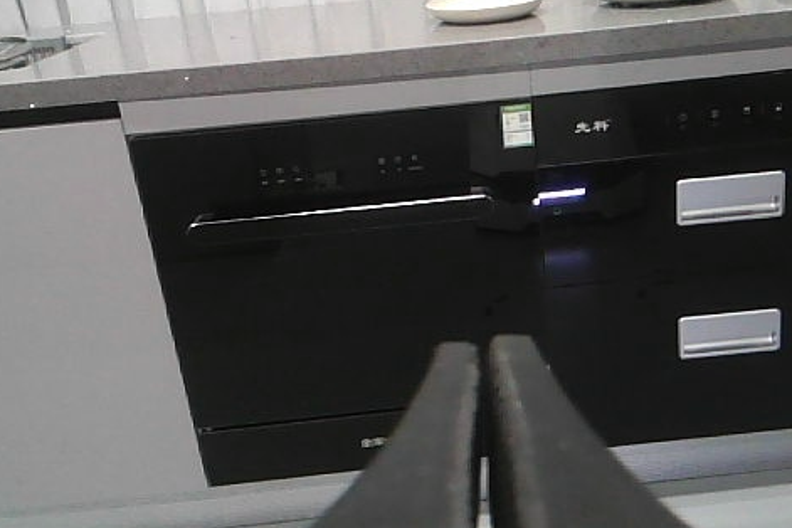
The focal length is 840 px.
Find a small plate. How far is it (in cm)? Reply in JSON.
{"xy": [456, 10], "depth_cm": 129.4}
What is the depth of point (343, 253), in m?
1.271
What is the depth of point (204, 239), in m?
1.267
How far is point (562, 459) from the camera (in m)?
0.086
